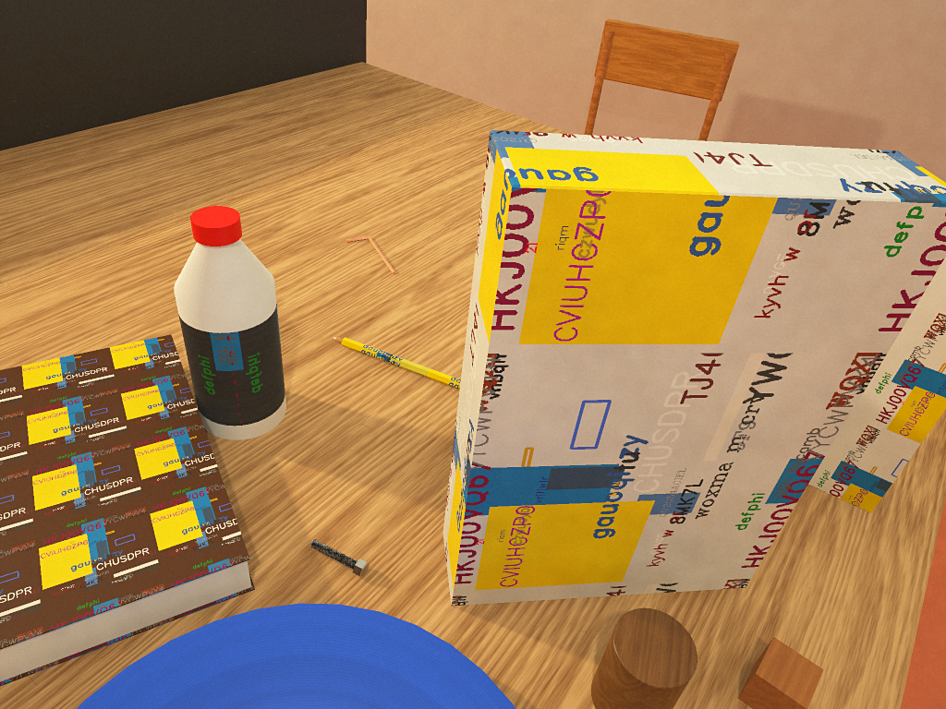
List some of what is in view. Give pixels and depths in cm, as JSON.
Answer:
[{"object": "bottle", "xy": [230, 330], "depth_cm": 45.5}, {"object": "cylinder", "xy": [645, 663], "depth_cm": 35.1}]

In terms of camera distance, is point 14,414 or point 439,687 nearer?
point 439,687

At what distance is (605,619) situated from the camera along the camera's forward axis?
0.431 m

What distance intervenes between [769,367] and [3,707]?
1.395 ft

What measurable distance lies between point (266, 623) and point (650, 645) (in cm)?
21.1

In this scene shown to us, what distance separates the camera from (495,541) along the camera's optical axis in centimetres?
39.1

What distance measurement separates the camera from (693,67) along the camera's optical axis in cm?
219.4

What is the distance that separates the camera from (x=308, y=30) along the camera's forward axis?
1149 mm

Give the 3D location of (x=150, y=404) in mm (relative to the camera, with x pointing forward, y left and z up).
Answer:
(493, 231, -36)

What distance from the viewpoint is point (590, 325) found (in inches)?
11.82

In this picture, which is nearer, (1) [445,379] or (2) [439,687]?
(2) [439,687]

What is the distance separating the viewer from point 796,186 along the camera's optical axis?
0.921 ft

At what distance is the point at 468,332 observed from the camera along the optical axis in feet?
1.166

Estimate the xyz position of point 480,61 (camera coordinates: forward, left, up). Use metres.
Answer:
(2.979, -0.034, 1.269)

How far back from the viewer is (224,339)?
1.505ft

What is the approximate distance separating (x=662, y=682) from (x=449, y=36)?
3.037 m

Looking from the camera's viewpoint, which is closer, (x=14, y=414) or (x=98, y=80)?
(x=14, y=414)

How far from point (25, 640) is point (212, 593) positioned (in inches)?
3.66
